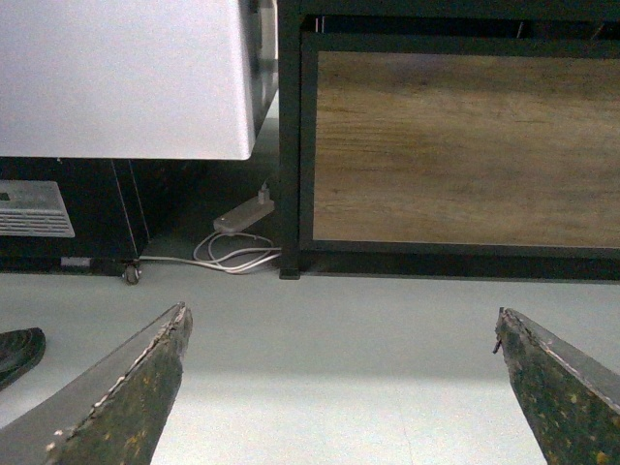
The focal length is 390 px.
Compute the norm of the vector from the spot at (327,130) to the spot at (62,187). Report lengths in m. 0.576 meters
What is the distance between the spot at (455,140) and the spot at (149,398), measured point to point (m)? 0.766 meters
Range to the spot at (62,187) (m)? 0.818 meters
Give the depth of the spot at (552,394) relative to the camera. Report lengths in m. 0.079 meters
For this image, determine the depth of the spot at (614,407). Report lengths in m. 0.066 meters
